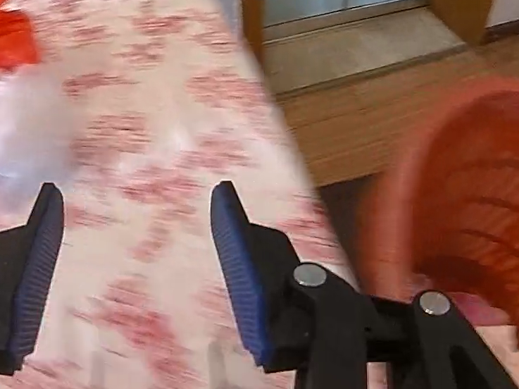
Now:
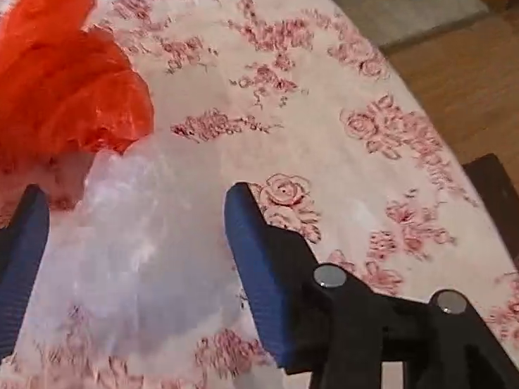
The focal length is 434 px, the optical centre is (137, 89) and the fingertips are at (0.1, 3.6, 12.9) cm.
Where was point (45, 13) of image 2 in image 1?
out of view
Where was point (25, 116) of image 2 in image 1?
out of view
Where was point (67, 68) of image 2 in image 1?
out of view
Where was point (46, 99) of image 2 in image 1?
out of view
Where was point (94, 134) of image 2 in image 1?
[0, 68]
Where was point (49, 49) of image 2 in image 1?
out of view
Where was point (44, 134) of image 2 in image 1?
out of view
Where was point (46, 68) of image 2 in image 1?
out of view
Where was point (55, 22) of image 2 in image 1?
out of view
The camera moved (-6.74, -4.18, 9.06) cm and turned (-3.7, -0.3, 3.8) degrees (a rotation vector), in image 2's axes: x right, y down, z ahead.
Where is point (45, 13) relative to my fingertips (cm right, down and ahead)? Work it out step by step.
Match in image 1: out of view, so can't triangulate
Estimated depth ≈ 15.9 cm
Right of the camera ≈ -3.5 cm
Down from the camera ≈ -2.9 cm
From the fingertips = (right, down, depth) - fingertips = (-3.5, -2.9, 15.9) - (0.1, 3.6, 12.9) = (-3.6, -6.5, 3.0) cm
Between the fingers? no
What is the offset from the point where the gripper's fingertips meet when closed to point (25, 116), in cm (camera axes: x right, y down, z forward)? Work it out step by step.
Match in image 1: out of view, so can't triangulate
Estimated depth ≈ 17.3 cm
Right of the camera = (x - centre x) * depth / focal length = (25 - 137) * 17.3 / 434 = -4.5 cm
Down from the camera = (y - centre y) * depth / focal length = (116 - 89) * 17.3 / 434 = 1.1 cm
From the fingertips = (right, down, depth) - fingertips = (-4.5, 1.1, 17.3) - (0.1, 3.6, 12.9) = (-4.6, -2.5, 4.4) cm
Between the fingers? no
